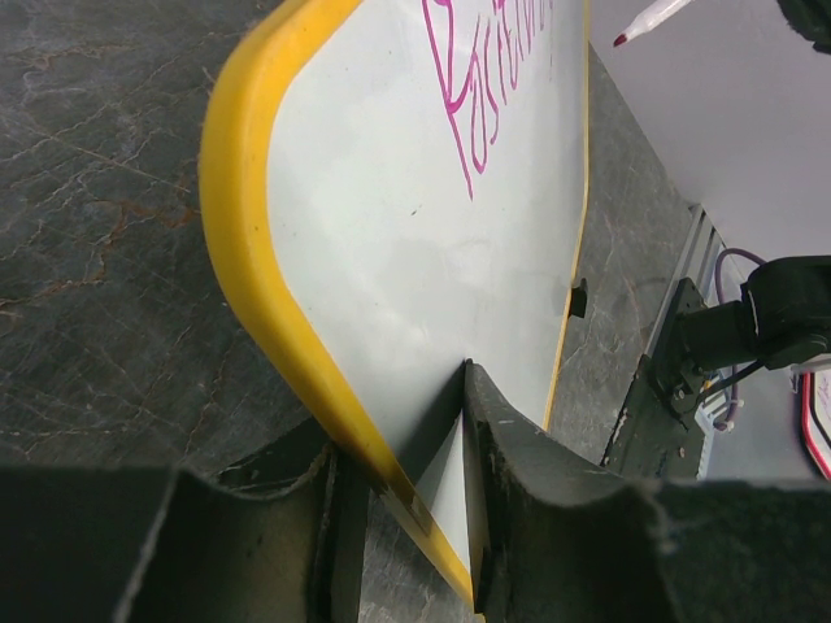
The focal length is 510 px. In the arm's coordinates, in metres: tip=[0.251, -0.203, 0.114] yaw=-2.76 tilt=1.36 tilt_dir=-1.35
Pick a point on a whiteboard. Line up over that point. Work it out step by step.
Whiteboard: at (429, 261)
Going straight down, the gripper lands at: (415, 379)
Offset right in the picture ≈ -0.025 m, after correcting for the viewing angle (in raw pixels, the point is right of the landing spot)
Offset up in the picture ≈ 0.013 m
Picture right, in the arm's axes = (cos(yaw), sin(yaw)) = (cos(-2.76), sin(-2.76)) = (-0.928, -0.372)
Picture up, in the arm's axes = (-sin(yaw), cos(yaw)) = (0.372, -0.928)
Move = offset right * picture right + offset up * picture up = -0.025 * (-0.928, -0.372) + 0.013 * (0.372, -0.928) = (0.028, -0.003) m
Goal = tip + move = (0.251, -0.203) + (0.028, -0.003) = (0.279, -0.206) m
Distance to move = sqrt(0.028^2 + (-0.003)^2) = 0.028 m
Already lined up (within 0.02 m)? 0.028 >= 0.02, so no
